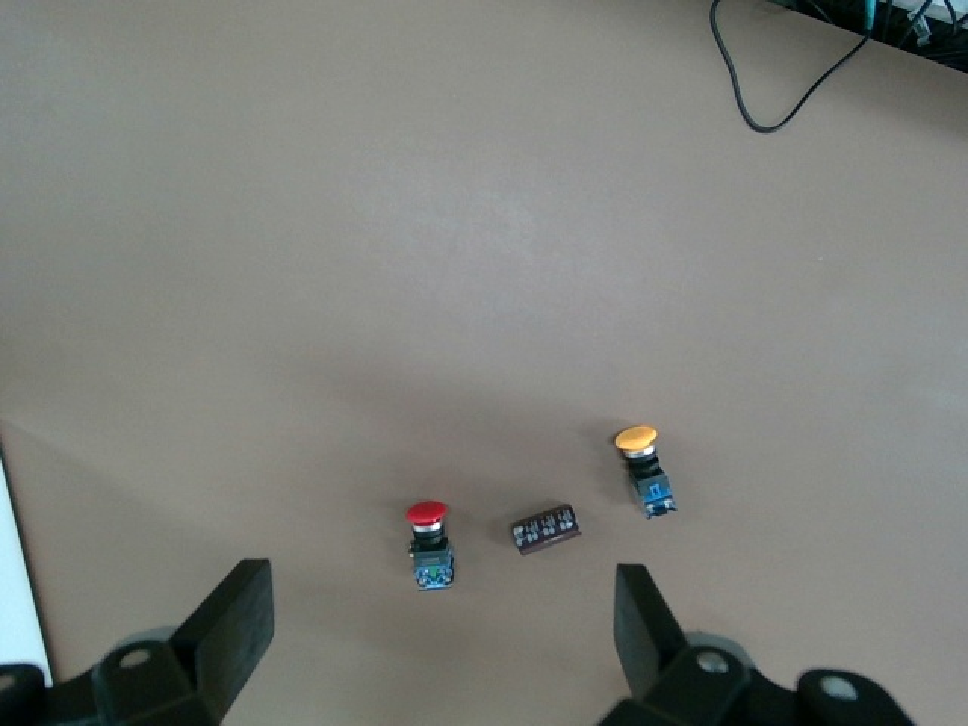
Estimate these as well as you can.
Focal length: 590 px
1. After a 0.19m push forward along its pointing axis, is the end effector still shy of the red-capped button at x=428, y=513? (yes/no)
Yes
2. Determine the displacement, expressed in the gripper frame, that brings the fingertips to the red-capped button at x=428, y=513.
0.041m to the left, 0.122m down, 0.370m forward
